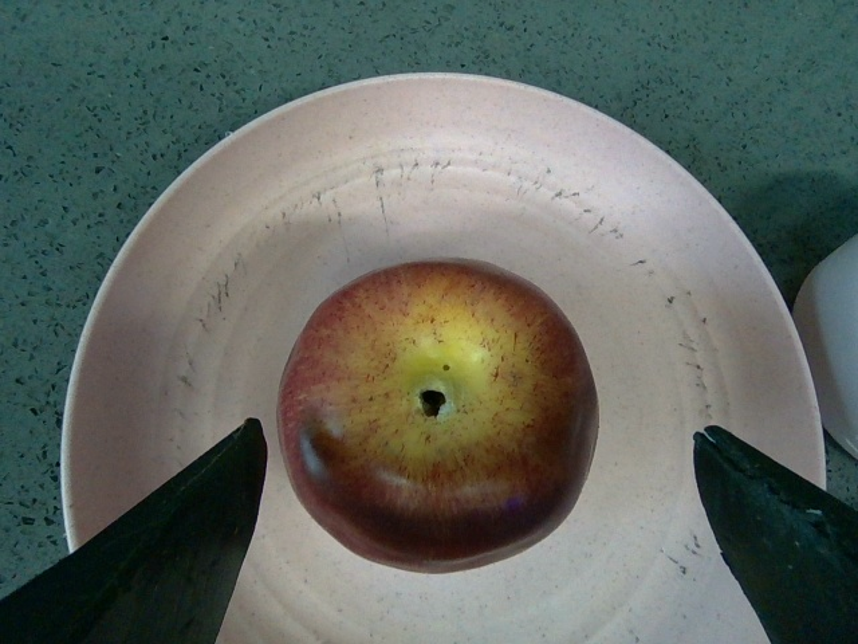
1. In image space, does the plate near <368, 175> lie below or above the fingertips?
Above
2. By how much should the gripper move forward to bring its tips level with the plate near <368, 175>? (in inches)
Roughly 4.6in
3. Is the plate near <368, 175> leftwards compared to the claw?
Yes
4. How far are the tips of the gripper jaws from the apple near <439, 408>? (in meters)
Roughly 0.011m
